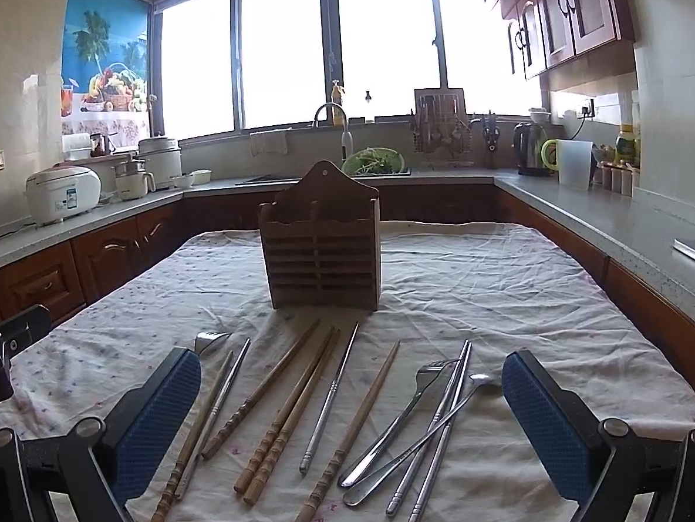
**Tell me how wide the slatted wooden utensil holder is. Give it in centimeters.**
14.9 centimetres

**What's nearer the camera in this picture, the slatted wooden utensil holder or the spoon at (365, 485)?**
the spoon

